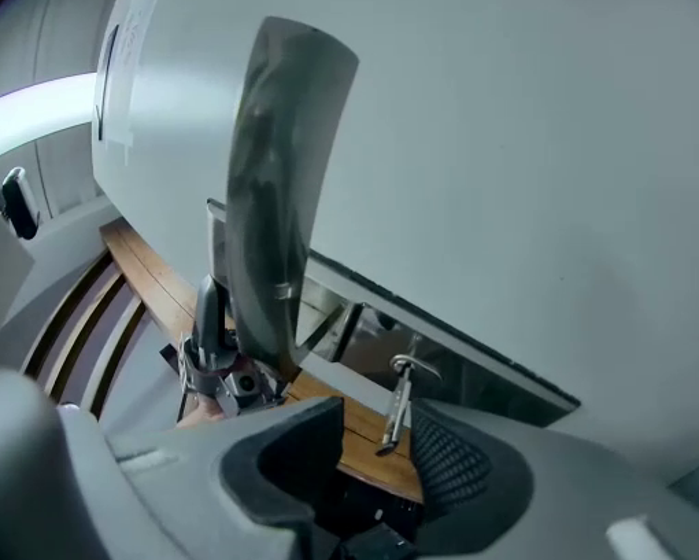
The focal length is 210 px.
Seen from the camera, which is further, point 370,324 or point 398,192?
point 370,324

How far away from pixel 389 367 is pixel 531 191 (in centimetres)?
12.4

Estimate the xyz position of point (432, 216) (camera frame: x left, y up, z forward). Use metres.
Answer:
(-0.039, 0.031, 0.091)

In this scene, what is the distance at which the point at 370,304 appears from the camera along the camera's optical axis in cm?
11.4

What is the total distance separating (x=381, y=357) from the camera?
0.125m

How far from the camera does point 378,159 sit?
0.092m

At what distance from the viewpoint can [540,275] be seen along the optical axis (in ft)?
0.250

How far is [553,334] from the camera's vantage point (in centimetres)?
8.0

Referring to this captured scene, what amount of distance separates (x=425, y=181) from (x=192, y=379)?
288 mm

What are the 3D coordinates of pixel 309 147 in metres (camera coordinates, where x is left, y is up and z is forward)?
(0.011, 0.035, 0.051)

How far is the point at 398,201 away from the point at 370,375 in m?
0.113

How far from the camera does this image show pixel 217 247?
0.162 metres

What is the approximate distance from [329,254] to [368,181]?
4.7 centimetres

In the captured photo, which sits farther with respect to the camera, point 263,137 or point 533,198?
point 533,198

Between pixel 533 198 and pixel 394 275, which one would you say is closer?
pixel 533 198

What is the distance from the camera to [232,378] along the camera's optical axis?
187 mm

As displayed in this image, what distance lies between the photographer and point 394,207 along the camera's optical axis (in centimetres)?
9.7
